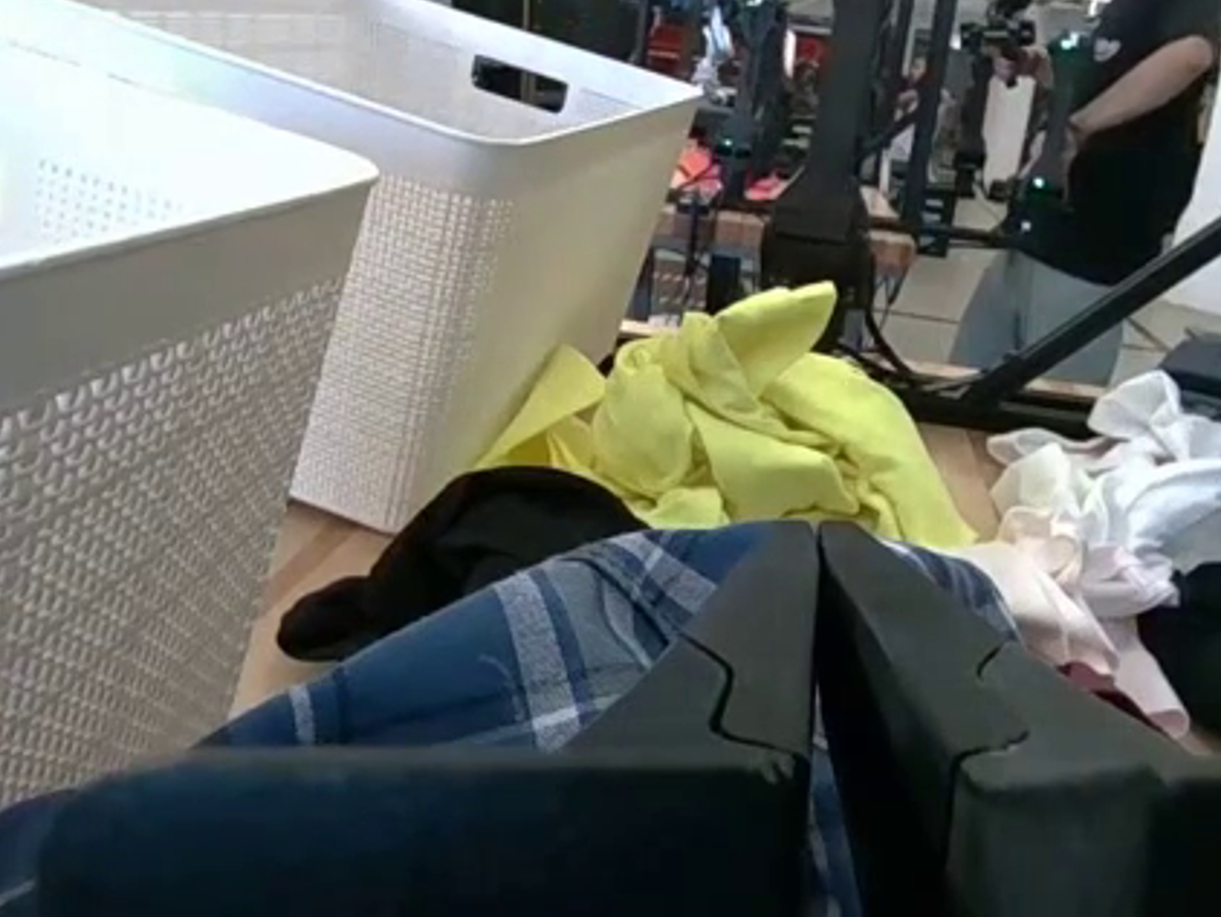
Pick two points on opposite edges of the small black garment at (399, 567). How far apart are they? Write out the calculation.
Real size ≈ 14.1 cm
Edges: (281, 619), (597, 483)
Size in pixels = √((597 − 281)² + (619 − 483)²) = 344 px
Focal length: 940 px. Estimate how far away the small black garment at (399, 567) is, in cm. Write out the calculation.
Distance = focal length × real size / size in pixels = 940 × 14.1 / 344 = 38.5 cm
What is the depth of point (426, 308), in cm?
41.9
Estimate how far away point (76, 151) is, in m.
0.253
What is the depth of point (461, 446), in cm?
49.2
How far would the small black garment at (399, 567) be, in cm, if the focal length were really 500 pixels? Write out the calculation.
Distance = focal length × real size / size in pixels = 500 × 14.1 / 344 = 20.5 cm
